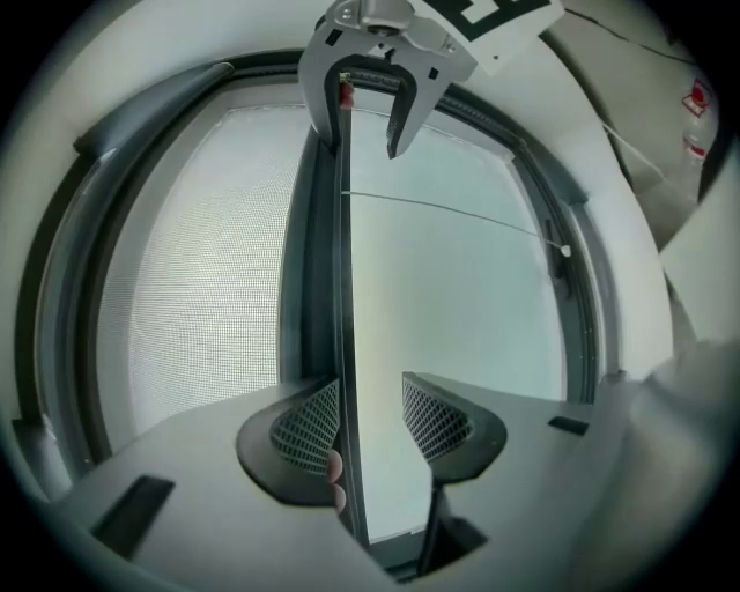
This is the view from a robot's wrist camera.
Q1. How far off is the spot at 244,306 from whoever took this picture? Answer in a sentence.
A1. Measured from the camera, the spot at 244,306 is 151 mm away.

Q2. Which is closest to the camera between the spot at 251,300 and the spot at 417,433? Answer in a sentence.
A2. Comparing the spot at 251,300 and the spot at 417,433, the smaller distance from the camera belongs to the spot at 417,433.

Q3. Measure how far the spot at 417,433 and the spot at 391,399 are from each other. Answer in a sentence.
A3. The direct distance between the spot at 417,433 and the spot at 391,399 works out to 76 mm.

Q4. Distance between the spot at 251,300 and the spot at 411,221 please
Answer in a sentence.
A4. The vector from the spot at 251,300 to the spot at 411,221 has a length of 213 mm.

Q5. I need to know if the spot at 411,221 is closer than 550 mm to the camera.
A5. yep

